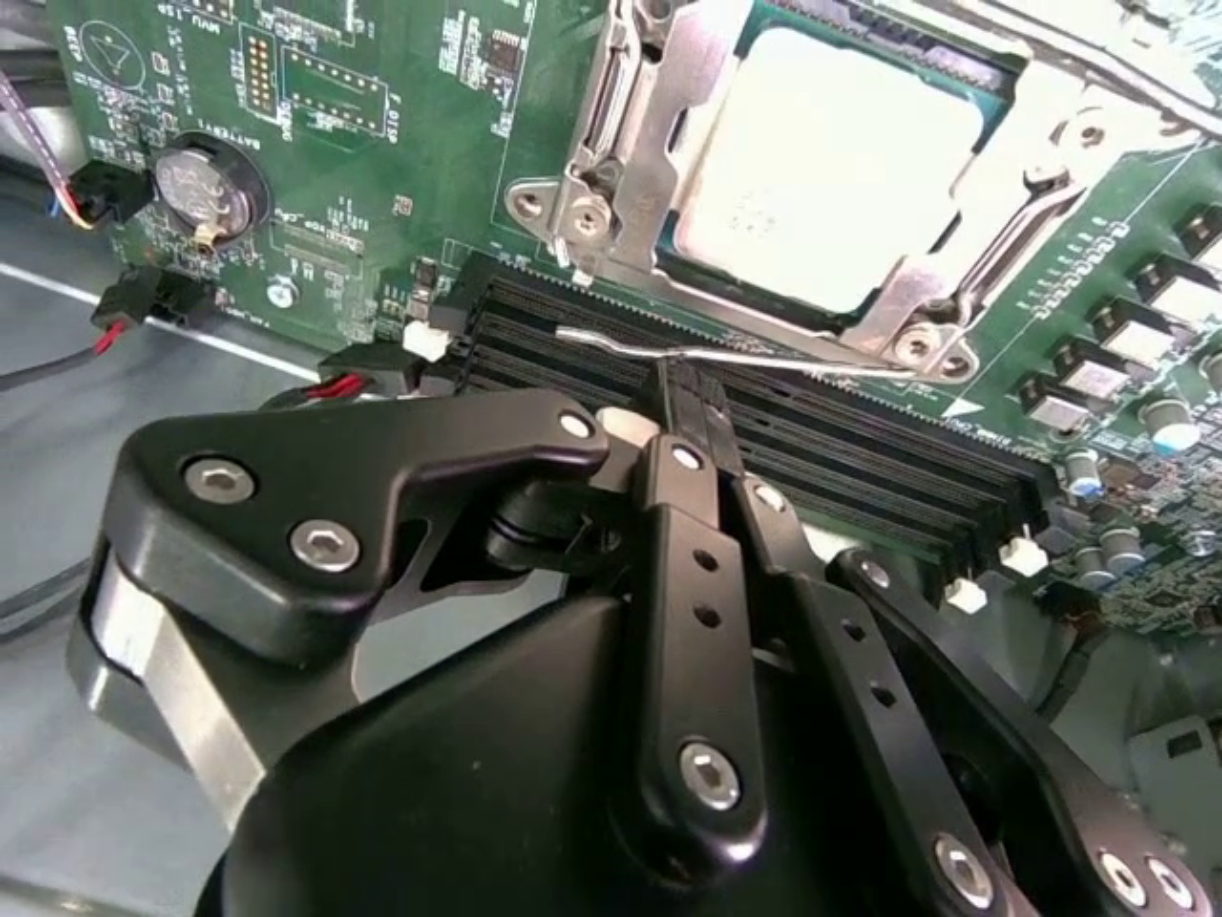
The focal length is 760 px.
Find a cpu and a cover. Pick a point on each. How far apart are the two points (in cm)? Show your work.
Cpu: pixel (842, 163), depth ≈ 12.3 cm
Cover: pixel (631, 132), depth ≈ 12.8 cm
Gap across the image ≈ 3.5 cm
Depth gap = 12.8 − 12.3 = 0.5 cm
Total distance = √(gap across the image² + depth gap²) = √(3.5² + 0.5²) = 3.5 cm
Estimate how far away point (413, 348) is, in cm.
15.9
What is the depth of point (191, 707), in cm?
6.8
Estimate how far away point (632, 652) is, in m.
0.079
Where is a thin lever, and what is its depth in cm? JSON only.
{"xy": [611, 344], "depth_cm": 16.5}
